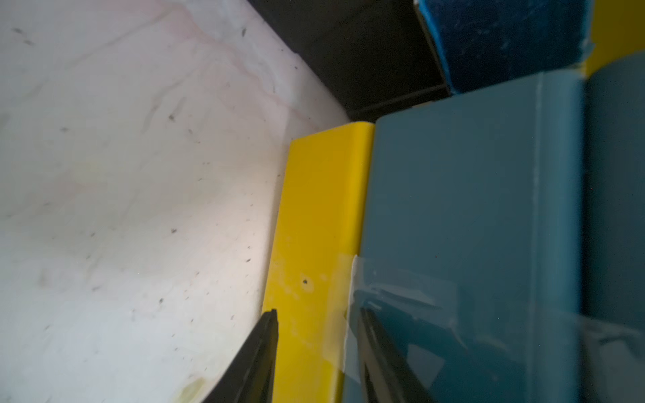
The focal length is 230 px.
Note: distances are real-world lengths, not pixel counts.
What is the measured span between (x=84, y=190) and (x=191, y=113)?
6.1 cm

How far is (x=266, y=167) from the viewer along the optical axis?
0.541 ft

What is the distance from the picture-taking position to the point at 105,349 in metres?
0.107

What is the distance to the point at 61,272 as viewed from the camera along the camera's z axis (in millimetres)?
97

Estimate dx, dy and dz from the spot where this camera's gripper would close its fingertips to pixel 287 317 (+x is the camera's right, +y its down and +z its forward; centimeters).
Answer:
(-1.8, 1.6, 3.7)

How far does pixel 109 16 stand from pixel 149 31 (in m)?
0.016

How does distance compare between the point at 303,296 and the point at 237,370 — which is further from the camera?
the point at 303,296

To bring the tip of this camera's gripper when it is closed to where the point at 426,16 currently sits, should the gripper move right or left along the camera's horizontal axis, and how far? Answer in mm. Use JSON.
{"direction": "right", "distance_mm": 53}

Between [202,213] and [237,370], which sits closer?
[237,370]

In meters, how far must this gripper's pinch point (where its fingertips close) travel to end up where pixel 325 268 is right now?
0.028

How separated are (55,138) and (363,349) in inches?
5.94

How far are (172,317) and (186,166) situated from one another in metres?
0.079

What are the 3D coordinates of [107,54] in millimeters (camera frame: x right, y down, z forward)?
(-99, -62, 106)

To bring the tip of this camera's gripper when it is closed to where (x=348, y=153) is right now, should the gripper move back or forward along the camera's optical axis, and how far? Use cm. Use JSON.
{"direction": "forward", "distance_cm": 2.5}

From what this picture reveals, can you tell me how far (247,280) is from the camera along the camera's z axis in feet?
0.511

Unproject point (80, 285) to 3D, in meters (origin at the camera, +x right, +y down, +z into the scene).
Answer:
(-0.106, 0.037, 0.101)

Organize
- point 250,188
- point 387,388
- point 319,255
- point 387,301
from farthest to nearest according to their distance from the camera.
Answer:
point 250,188, point 319,255, point 387,301, point 387,388

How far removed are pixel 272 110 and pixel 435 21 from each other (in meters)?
0.110

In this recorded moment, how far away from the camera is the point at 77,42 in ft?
0.325

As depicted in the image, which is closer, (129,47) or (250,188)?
(129,47)

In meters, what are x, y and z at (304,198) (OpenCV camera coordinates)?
(-0.008, 0.001, 0.142)

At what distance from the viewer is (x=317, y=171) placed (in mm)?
137

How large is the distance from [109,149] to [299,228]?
10.1 centimetres

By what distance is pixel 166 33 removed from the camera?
0.122m

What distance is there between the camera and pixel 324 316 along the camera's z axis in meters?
0.113

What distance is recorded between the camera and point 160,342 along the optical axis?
0.122 metres

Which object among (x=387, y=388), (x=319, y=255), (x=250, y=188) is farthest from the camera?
(x=250, y=188)
